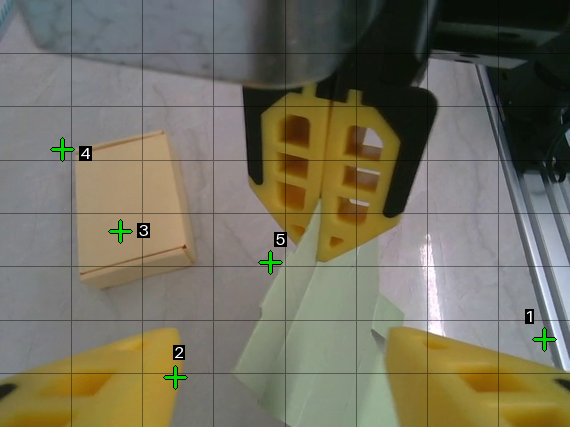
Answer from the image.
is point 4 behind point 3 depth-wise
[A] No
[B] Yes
[B] Yes
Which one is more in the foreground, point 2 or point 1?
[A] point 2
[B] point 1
[A] point 2
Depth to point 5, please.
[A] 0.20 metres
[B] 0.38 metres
[B] 0.38 metres
